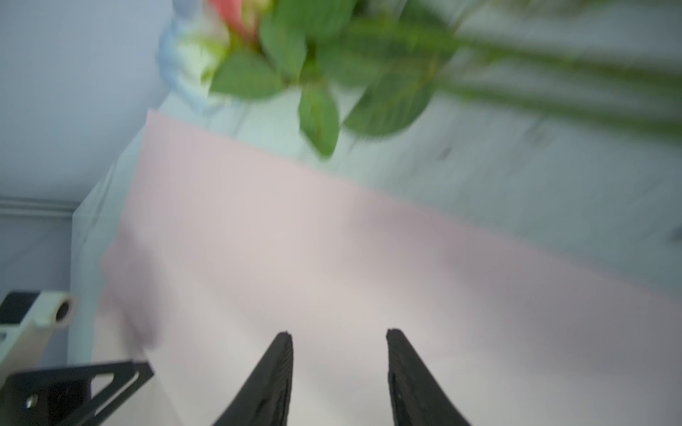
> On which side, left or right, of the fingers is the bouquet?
left
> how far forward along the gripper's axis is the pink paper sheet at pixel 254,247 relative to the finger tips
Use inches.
roughly 4.1 inches
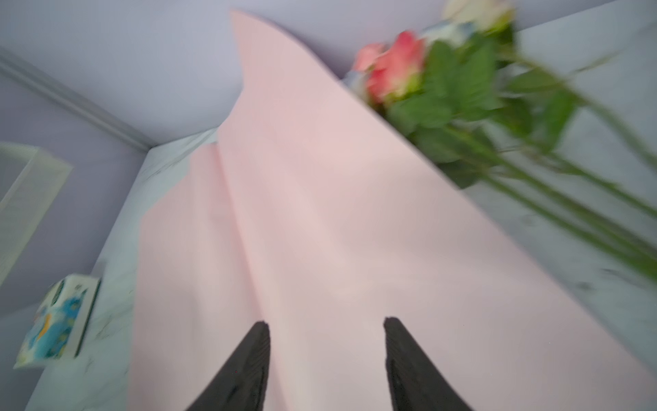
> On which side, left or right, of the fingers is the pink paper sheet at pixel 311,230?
left
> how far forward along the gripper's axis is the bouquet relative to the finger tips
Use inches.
roughly 7.3 inches
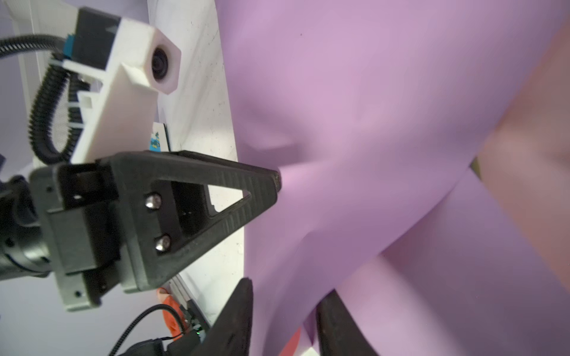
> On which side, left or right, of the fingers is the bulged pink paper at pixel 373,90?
right
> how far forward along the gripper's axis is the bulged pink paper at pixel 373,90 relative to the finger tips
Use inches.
roughly 1.1 inches
